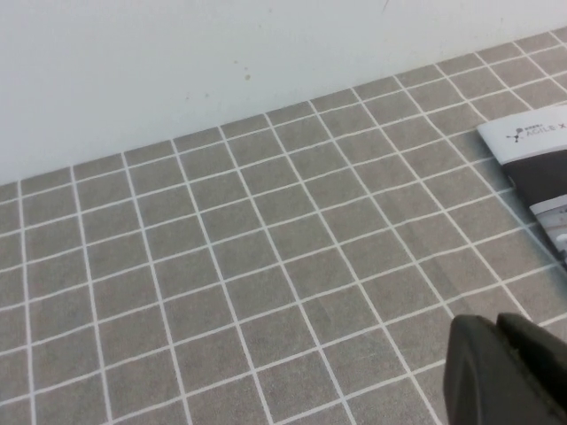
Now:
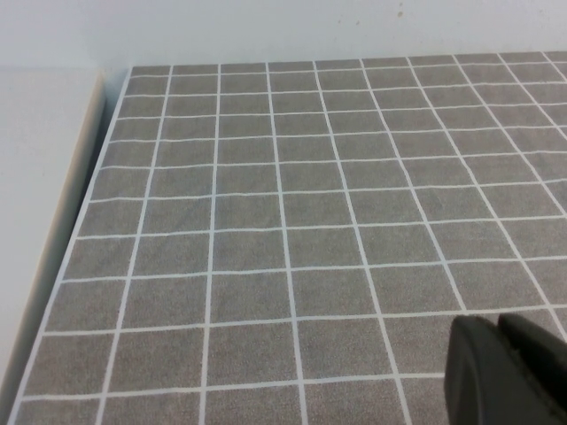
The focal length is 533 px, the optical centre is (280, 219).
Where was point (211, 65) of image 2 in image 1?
[62, 170]
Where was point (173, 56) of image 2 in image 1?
[17, 171]
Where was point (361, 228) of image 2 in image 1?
[259, 374]
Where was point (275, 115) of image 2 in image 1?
[147, 230]
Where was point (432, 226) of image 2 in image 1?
[325, 350]
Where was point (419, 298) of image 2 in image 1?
out of view
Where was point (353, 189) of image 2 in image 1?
[243, 320]
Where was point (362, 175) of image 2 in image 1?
[249, 297]
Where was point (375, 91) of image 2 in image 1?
[243, 170]
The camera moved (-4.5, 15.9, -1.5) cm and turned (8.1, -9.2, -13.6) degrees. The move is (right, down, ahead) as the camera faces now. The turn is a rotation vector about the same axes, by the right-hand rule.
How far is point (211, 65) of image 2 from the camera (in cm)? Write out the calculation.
Match in image 1: (62, 170)
Lens distortion: small
With the camera's turn undone = (62, 170) rotated by (-8.1, 9.2, 13.6) degrees = (165, 208)
Shift in y = 208 − 65 = 143 px
Pixels from centre = 208 − 219 = -11 px
Depth = (focal length × move down − pixels from centre × move ahead) ÷ shift = (533 × 15.9 − (-11) × (-1.5)) ÷ 143 = (8474.7 − 16.5) ÷ 143 = 8458.2 ÷ 143 = 59.1 cm
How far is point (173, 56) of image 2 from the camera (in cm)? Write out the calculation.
Match in image 1: (17, 171)
Lens distortion: small
With the camera's turn undone = (17, 171) rotated by (-8.1, 9.2, 13.6) degrees = (126, 200)
Shift in y = 200 − 56 = 144 px
Pixels from centre = 200 − 219 = -19 px
Depth = (focal length × move down − pixels from centre × move ahead) ÷ shift = (533 × 15.9 − (-19) × (-1.5)) ÷ 144 = (8474.7 − 28.5) ÷ 144 = 8446.2 ÷ 144 = 58.7 cm
